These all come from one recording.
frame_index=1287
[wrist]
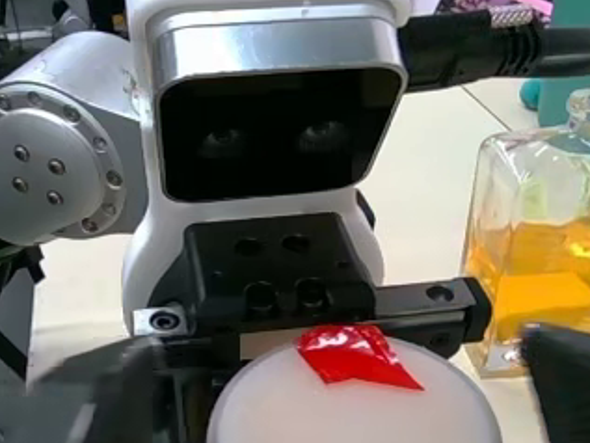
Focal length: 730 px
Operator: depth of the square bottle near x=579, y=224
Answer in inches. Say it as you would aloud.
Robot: fourteen inches
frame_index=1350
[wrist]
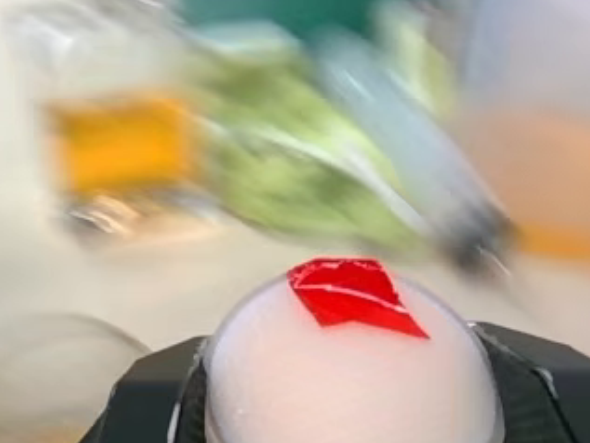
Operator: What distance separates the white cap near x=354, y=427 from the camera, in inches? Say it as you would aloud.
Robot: three inches
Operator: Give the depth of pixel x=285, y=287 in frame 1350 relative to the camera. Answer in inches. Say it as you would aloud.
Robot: four inches
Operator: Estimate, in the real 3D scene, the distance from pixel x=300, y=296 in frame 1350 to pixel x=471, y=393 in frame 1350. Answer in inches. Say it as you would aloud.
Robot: one inch
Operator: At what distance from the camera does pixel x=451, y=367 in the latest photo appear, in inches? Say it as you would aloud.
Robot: three inches
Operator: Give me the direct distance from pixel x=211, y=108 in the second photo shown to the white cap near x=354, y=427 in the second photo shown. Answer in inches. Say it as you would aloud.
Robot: sixteen inches
